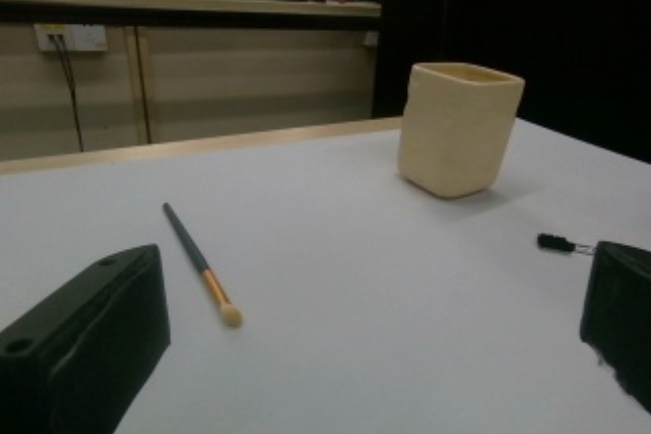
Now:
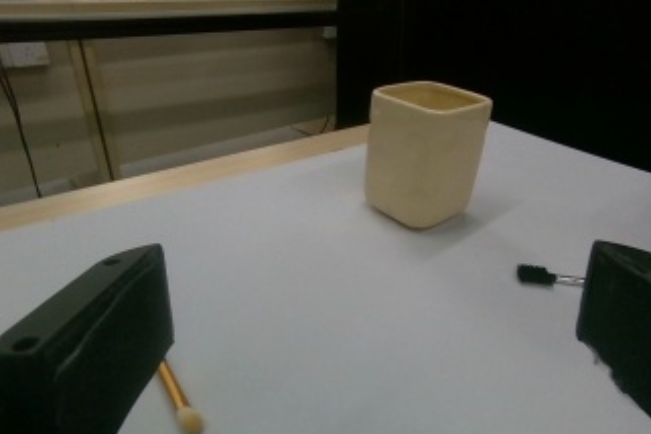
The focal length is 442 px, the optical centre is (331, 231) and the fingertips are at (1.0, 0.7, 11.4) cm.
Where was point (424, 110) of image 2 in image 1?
[461, 81]
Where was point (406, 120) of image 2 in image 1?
[443, 91]
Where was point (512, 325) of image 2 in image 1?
[529, 280]
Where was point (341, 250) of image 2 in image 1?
[372, 209]
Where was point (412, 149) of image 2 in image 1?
[447, 117]
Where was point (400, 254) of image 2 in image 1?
[428, 219]
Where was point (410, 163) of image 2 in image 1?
[444, 132]
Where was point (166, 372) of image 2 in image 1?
[209, 275]
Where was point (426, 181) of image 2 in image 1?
[457, 150]
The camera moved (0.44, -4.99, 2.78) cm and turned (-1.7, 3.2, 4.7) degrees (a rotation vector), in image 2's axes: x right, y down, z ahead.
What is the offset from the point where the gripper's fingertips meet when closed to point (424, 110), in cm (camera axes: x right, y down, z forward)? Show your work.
Same point in image 1: (461, 81)
Lens distortion: small
Corrected for the turn = (461, 81) rotated by (1.7, -3.2, -4.7) degrees = (423, 59)
Disparity in y = 59 - 110 = -51 px
Pixels from centre = 59 - 231 = -172 px
Depth = (focal length * move down - pixels from centre * move ahead) / disparity = (442 * (-4.99) - (-172) * 2.78) / (-51) = (-2205.58 - (-478.16)) / (-51) = -1727.42 / (-51) = 33.9 cm
Right of the camera = (x - centre x) * depth / focal length = (424 - 331) * 33.9 / 442 = 7.1 cm
Down from the camera = (y - centre y) * depth / focal length = (110 - 231) * 33.9 / 442 = -9.3 cm
Offset = (right, down, depth) - fingertips = (7.1, -9.3, 33.9) - (1.0, 0.7, 11.4) = (6.1, -10.0, 22.5) cm
Would closing now pinch that exact spot? no
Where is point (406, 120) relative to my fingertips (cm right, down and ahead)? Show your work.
Same point in image 1: (443, 91)
Lens distortion: small
Corrected for the turn = (443, 91) rotated by (1.7, -3.2, -4.7) degrees = (406, 70)
Disparity in y = 70 - 120 = -50 px
Pixels from centre = 70 - 231 = -161 px
Depth = (focal length * move down - pixels from centre * move ahead) / disparity = (442 * (-4.99) - (-161) * 2.78) / (-50) = (-2205.58 - (-447.58)) / (-50) = -1758 / (-50) = 35.2 cm
Right of the camera = (x - centre x) * depth / focal length = (406 - 331) * 35.2 / 442 = 6.0 cm
Down from the camera = (y - centre y) * depth / focal length = (120 - 231) * 35.2 / 442 = -8.8 cm
Offset = (right, down, depth) - fingertips = (6.0, -8.8, 35.2) - (1.0, 0.7, 11.4) = (5.0, -9.5, 23.8) cm
Would closing now pinch that exact spot? no
